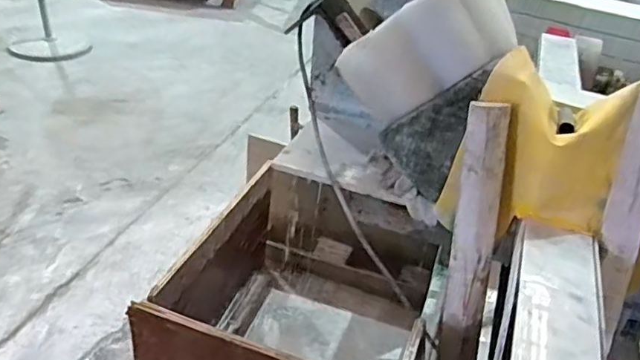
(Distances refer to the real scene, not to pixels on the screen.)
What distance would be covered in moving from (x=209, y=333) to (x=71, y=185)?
1293mm

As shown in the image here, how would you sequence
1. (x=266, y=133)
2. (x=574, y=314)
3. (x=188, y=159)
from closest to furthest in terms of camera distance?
(x=574, y=314), (x=188, y=159), (x=266, y=133)

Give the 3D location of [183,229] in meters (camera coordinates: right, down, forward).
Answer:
(-0.475, 0.174, 1.976)

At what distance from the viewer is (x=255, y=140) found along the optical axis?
180.4cm

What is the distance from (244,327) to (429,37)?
41.10 inches

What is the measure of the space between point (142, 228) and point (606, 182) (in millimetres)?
1522

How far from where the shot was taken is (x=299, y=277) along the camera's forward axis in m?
1.788

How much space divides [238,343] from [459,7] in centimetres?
73.7

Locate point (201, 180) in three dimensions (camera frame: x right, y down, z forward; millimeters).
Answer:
(-466, 0, 2242)

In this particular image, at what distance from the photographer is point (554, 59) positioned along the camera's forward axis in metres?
1.523

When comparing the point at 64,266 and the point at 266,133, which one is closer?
the point at 64,266

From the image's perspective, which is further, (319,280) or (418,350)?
(319,280)

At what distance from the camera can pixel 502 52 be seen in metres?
0.920

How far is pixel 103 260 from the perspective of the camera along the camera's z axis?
1807 millimetres

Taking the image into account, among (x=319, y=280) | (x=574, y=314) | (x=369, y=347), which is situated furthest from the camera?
(x=319, y=280)

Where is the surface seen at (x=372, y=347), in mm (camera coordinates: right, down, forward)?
(153, 485, 1617)

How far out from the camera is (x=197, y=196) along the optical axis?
7.052 feet

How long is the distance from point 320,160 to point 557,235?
46.1 centimetres

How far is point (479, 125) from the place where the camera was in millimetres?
859

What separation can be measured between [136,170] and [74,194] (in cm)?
24.9

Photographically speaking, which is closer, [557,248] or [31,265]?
[557,248]

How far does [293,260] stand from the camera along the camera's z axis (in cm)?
179.5

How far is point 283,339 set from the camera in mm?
1604
